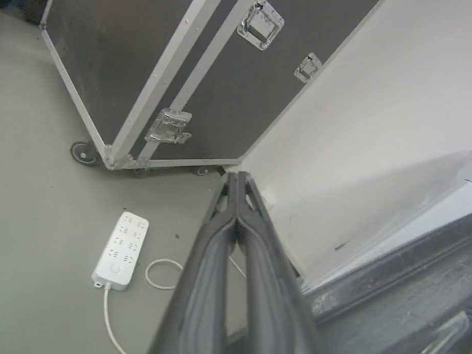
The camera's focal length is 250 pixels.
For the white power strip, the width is 9.8cm.
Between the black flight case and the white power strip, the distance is 55.6cm.
